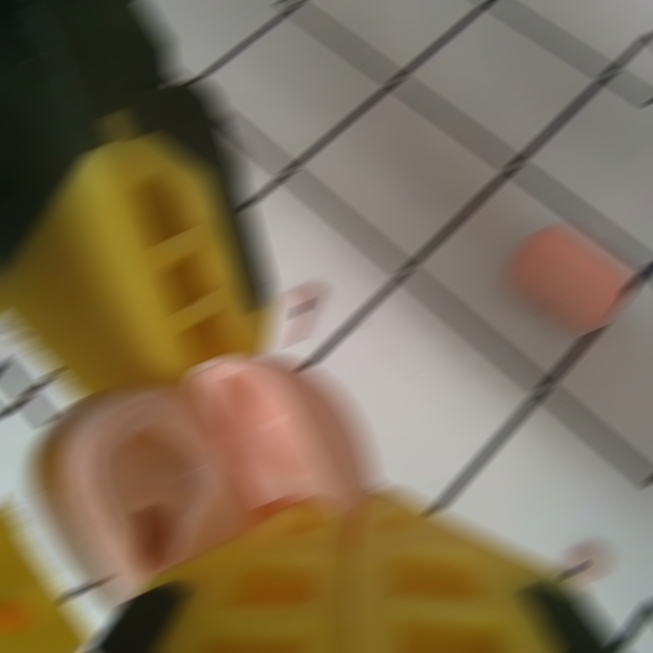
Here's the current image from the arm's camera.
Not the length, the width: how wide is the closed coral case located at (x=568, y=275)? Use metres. 0.060
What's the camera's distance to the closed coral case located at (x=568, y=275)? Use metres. 0.293
